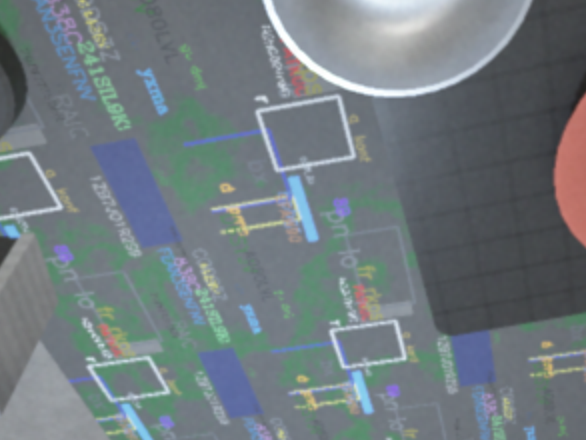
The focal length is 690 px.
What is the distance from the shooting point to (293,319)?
53.4 centimetres

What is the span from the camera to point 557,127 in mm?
408

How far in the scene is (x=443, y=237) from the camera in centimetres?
47.0

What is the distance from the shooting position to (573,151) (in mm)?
395

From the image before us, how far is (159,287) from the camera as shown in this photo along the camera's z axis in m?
0.521

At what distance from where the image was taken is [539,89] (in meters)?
0.392

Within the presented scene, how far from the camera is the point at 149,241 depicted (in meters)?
0.493

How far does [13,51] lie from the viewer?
40.5 centimetres

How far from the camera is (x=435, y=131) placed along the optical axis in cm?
41.6
